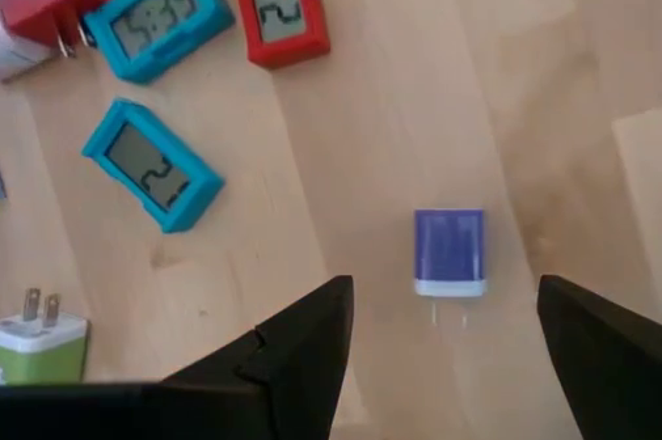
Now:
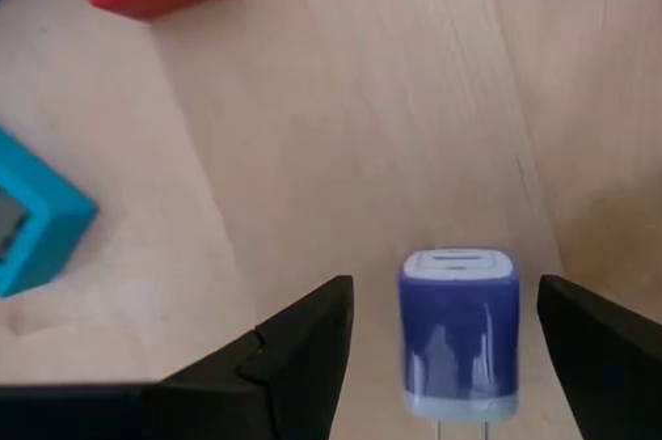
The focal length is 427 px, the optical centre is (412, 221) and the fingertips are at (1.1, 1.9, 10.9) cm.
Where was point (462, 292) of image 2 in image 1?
[450, 213]
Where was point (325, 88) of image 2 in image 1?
[376, 111]
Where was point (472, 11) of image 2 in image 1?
[462, 67]
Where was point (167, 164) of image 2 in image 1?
[273, 155]
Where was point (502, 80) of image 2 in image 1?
[479, 105]
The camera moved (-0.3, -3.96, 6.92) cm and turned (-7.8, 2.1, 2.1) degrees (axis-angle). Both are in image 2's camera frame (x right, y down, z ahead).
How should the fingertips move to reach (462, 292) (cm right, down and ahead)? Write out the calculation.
In image 1: (450, 213)
Lens distortion: small
Corrected for the turn = (450, 213) rotated by (7.8, -2.1, -2.1) degrees = (433, 153)
Disparity in y = 153 − 292 = -139 px
Pixels from centre = 153 − 221 = -68 px
Depth = (focal length × move down − pixels from centre × move ahead) ÷ disparity = (427 × (-3.96) − (-68) × 6.92) ÷ (-139) = (-1690.92 − (-470.56)) ÷ (-139) = -1220.36 ÷ (-139) = 8.8 cm
Right of the camera = (x − centre x) × depth ÷ focal length = (462 − 412) × 8.8 ÷ 427 = 1.0 cm
Down from the camera = (y − centre y) × depth ÷ focal length = (292 − 221) × 8.8 ÷ 427 = 1.5 cm
Offset = (right, down, depth) − fingertips = (1.0, 1.5, 8.8) − (1.1, 1.9, 10.9) = (-0.1, -0.4, -2.1) cm
Between the fingers? maybe
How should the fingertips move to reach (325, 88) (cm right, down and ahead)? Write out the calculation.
In image 1: (376, 111)
Lens distortion: small
Corrected for the turn = (376, 111) rotated by (7.8, -2.1, -2.1) degrees = (353, 48)
Disparity in y = 48 − 88 = -40 px
Pixels from centre = 48 − 221 = -173 px
Depth = (focal length × move down − pixels from centre × move ahead) ÷ disparity = (427 × (-3.96) − (-173) × 6.92) ÷ (-40) = (-1690.92 − (-1197.16)) ÷ (-40) = -493.76 ÷ (-40) = 12.3 cm
Right of the camera = (x − centre x) × depth ÷ focal length = (325 − 412) × 12.3 ÷ 427 = -2.5 cm
Down from the camera = (y − centre y) × depth ÷ focal length = (88 − 221) × 12.3 ÷ 427 = -3.8 cm
Offset = (right, down, depth) − fingertips = (-2.5, -3.8, 12.3) − (1.1, 1.9, 10.9) = (-3.6, -5.7, 1.4) cm
Between the fingers? no
